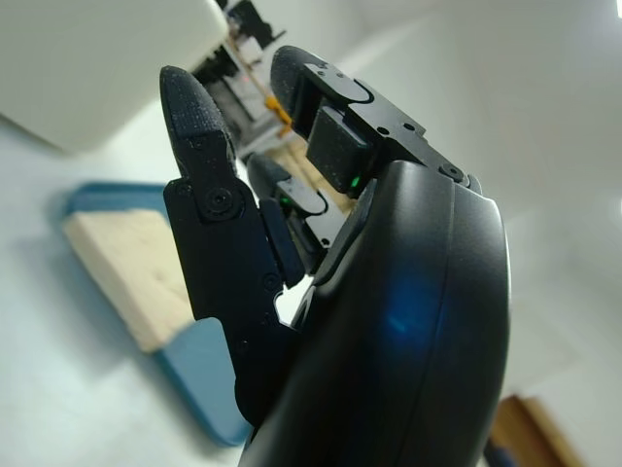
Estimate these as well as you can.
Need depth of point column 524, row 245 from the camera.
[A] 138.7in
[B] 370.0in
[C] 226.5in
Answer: [A]
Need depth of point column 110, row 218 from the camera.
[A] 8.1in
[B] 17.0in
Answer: [A]
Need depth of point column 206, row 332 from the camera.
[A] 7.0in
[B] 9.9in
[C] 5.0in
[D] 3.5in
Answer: [B]
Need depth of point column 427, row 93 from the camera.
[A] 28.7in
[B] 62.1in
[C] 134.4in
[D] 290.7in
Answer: [C]
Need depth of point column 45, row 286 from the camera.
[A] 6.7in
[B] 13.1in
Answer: [A]
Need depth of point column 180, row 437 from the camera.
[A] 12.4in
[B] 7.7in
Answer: [B]
